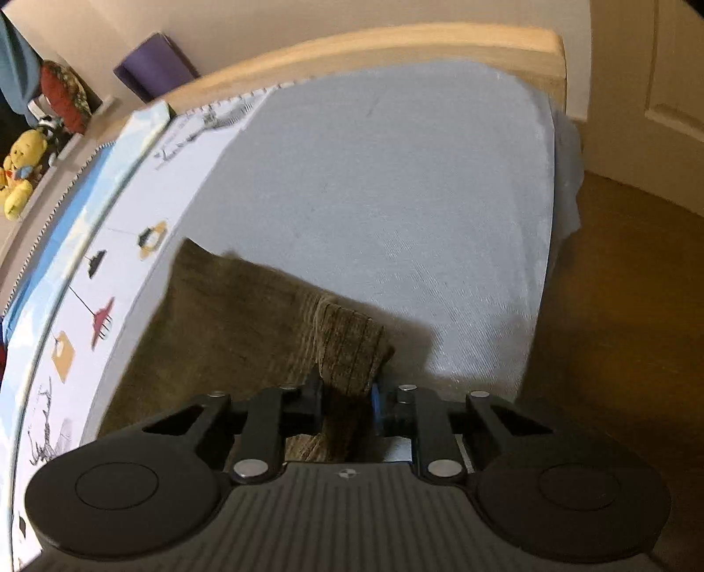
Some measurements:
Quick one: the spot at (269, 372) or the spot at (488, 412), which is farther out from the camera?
The spot at (269, 372).

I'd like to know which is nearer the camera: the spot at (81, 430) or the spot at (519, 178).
The spot at (519, 178).

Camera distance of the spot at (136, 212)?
Approx. 0.440 meters.

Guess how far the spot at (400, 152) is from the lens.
Approx. 0.251 meters.

